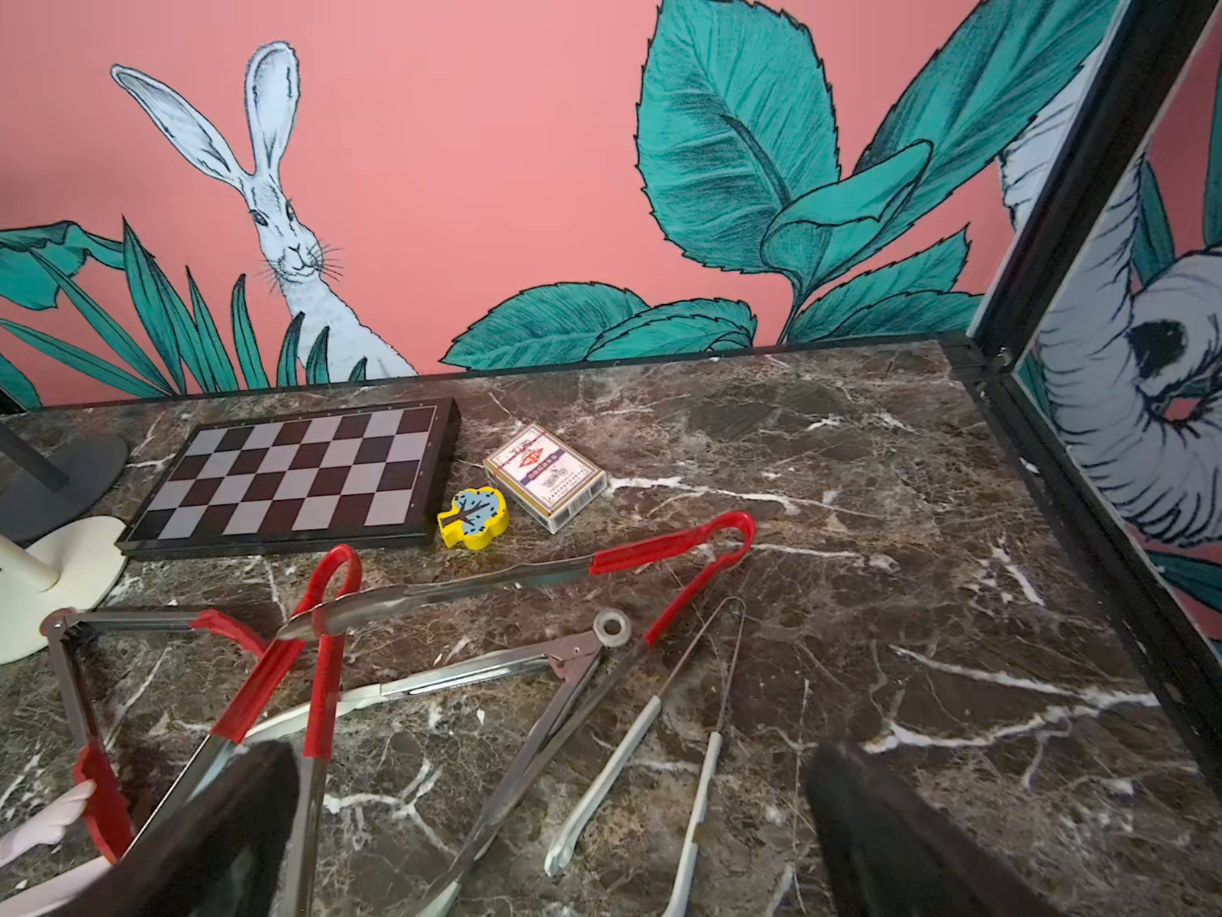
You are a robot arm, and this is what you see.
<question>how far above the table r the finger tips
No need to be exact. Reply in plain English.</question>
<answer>I'd estimate 0.22 m.</answer>
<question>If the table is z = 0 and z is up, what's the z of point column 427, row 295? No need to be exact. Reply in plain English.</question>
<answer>It's 0.07 m up.</answer>
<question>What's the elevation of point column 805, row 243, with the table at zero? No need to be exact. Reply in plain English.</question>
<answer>It's 0.07 m up.</answer>
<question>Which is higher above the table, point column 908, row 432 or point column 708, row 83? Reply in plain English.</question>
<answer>Point column 708, row 83 is higher.</answer>
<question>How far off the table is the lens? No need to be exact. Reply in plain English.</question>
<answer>It's 0.32 m up.</answer>
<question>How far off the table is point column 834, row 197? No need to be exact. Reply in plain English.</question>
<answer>It's 0.11 m up.</answer>
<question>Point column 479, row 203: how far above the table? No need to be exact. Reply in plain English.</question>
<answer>It's 0.14 m up.</answer>
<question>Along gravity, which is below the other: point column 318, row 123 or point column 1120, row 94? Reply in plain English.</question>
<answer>It's point column 1120, row 94.</answer>
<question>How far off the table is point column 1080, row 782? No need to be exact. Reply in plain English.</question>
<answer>Its height is 0.00 m.</answer>
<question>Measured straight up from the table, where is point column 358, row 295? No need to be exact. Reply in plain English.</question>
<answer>Its height is 0.08 m.</answer>
